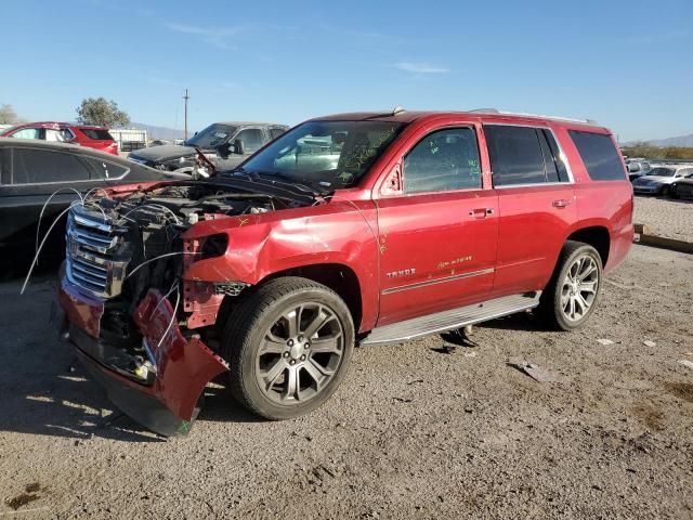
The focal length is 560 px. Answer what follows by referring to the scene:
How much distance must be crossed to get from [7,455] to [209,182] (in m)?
2.32

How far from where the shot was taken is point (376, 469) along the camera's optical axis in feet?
9.75

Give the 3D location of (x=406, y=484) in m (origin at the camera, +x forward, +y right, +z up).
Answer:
(2.85, 0.31, -1.15)

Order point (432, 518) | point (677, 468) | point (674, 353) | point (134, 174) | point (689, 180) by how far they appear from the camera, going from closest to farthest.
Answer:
point (432, 518) < point (677, 468) < point (674, 353) < point (134, 174) < point (689, 180)

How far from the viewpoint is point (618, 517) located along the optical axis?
269 cm

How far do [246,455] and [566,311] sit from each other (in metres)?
3.51

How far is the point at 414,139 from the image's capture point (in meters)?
4.02

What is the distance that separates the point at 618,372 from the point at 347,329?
238cm

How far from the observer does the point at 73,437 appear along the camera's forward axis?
3143 mm

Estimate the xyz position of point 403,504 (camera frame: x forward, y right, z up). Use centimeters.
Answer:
(270, 27, -118)

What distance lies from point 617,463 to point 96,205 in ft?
11.8

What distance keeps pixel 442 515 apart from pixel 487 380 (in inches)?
65.7

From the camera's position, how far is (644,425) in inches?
143

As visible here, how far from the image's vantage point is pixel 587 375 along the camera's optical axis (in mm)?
4367

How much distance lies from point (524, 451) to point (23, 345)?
3.69 meters

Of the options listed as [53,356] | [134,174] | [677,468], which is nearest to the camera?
[677,468]

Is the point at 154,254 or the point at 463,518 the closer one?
the point at 463,518

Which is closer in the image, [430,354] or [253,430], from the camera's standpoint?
[253,430]

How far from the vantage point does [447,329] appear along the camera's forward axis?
13.8 ft

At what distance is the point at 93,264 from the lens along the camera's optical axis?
11.3 feet

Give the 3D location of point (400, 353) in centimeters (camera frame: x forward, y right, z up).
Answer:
(459, 44, -77)

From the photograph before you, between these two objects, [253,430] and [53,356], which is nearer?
[253,430]

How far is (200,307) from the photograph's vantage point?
3.12m
